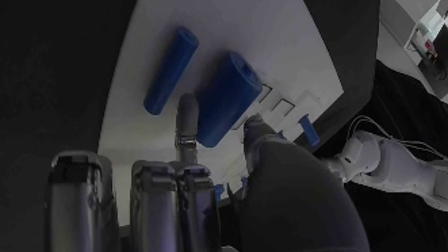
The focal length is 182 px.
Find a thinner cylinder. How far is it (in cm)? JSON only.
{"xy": [171, 68], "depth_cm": 9.6}
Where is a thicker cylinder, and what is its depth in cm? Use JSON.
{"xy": [229, 97], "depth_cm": 11.9}
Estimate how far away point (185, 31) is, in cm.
9.1
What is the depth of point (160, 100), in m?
0.107
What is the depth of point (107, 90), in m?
0.105
